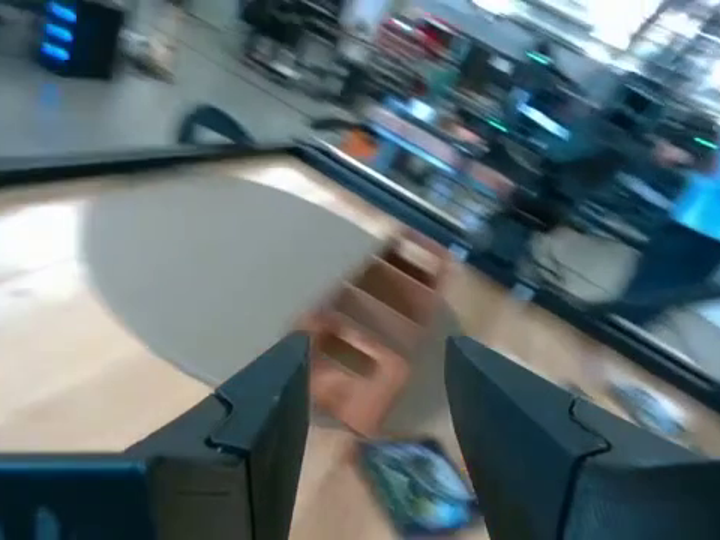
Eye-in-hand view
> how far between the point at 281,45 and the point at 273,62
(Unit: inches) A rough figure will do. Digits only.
6
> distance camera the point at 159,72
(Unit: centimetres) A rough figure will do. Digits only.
392
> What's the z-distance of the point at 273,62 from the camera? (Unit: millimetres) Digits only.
4488
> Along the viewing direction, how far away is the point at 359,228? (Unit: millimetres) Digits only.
666
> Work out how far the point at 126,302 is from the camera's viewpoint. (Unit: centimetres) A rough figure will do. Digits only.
33
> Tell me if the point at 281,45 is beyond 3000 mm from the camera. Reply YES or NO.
YES
